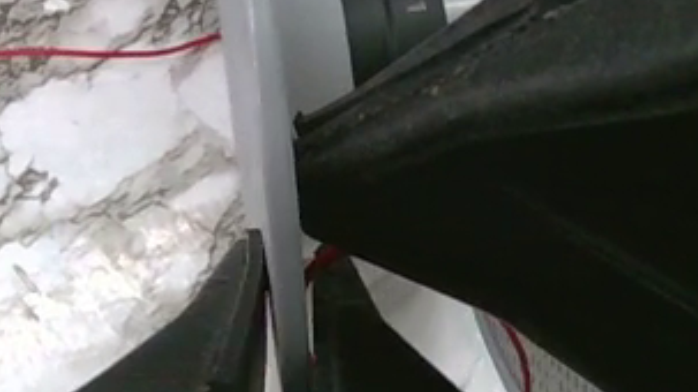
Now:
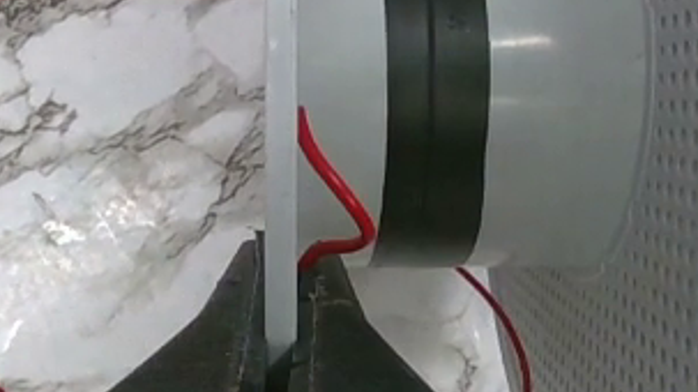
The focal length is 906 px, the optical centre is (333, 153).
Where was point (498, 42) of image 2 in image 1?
moved
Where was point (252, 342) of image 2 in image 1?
on the gripper
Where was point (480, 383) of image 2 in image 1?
out of view
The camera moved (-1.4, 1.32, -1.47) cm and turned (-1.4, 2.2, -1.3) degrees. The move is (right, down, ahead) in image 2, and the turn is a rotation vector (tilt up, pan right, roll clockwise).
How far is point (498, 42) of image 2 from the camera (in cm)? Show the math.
Match in image 1: it moved, so can't triangulate
Depth by eye: about 15.2 cm
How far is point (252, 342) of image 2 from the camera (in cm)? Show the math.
Match in image 1: it moves with the camera, so can't triangulate
Depth by eye: about 10.0 cm
